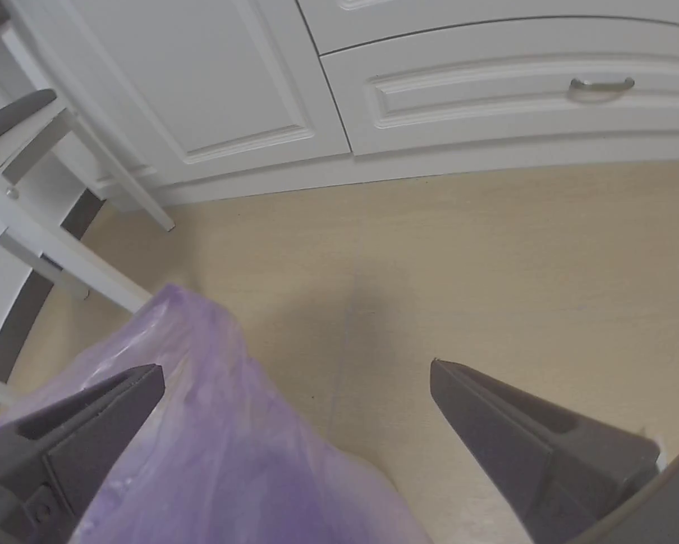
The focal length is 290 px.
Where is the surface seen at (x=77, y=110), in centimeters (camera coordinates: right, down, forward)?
(-54.9, -32.7, 39.8)

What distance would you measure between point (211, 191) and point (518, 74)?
642 millimetres

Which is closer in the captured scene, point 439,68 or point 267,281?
point 439,68

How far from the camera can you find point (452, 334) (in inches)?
14.91

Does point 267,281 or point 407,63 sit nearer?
point 407,63

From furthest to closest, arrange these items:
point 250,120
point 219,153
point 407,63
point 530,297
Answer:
point 219,153 > point 250,120 > point 530,297 > point 407,63

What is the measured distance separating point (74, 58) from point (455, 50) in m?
0.633

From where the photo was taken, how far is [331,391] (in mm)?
383

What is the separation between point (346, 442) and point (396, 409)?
0.073 m

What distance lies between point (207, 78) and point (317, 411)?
51.1cm

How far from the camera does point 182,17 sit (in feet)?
0.869

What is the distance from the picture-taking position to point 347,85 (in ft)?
1.183

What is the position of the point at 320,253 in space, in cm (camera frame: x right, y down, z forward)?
(-3.2, -3.1, 50.1)

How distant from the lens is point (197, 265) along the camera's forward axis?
1.858 ft

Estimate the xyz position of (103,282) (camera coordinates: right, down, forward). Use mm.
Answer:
(-262, 21, 263)

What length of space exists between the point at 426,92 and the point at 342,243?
27.1cm

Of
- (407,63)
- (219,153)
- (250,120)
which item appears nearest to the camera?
(407,63)

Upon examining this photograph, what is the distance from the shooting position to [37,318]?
637 mm

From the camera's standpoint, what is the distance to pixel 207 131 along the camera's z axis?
1.492ft

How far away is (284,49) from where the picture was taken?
315 mm

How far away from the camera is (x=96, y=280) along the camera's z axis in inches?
10.08

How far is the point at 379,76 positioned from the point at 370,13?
0.087 metres

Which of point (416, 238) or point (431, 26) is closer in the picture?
point (431, 26)
